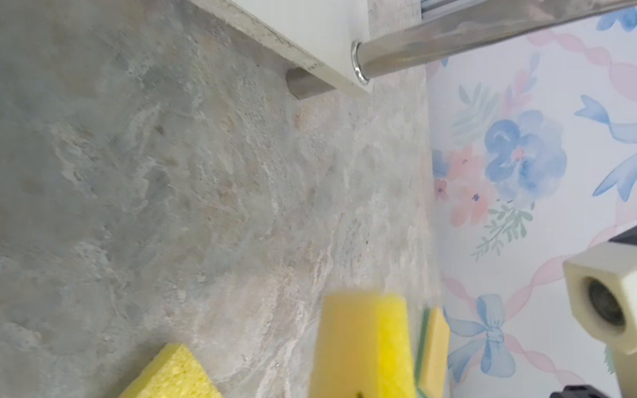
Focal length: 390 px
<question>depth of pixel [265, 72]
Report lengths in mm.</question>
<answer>327 mm</answer>
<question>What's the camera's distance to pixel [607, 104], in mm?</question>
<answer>587 mm</answer>
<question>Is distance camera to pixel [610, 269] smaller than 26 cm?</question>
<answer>yep</answer>
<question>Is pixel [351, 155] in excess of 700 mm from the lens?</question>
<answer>nope</answer>
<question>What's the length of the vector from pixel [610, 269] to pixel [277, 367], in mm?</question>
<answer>239 mm</answer>
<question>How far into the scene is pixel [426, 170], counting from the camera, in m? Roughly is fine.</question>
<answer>0.64 m</answer>
